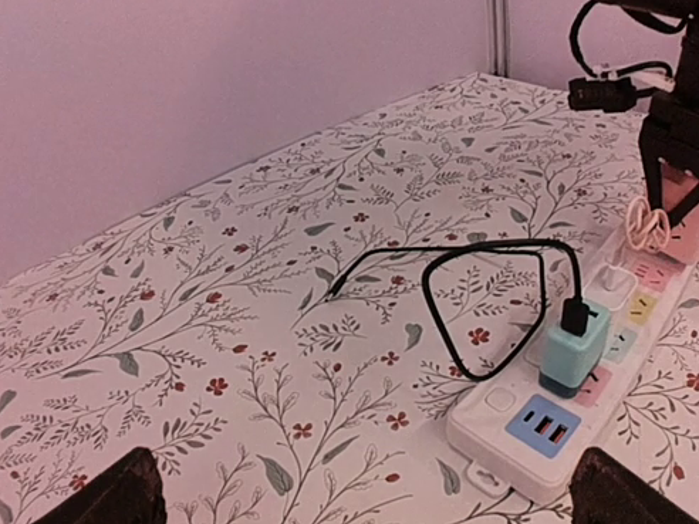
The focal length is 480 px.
Operator question: is the power strip to the gripper's left in this view?
Options: Yes | No
Answer: No
Is the power strip still farther away than 5 centimeters along the line the tool tip is pointing?
Options: No | Yes
Answer: Yes
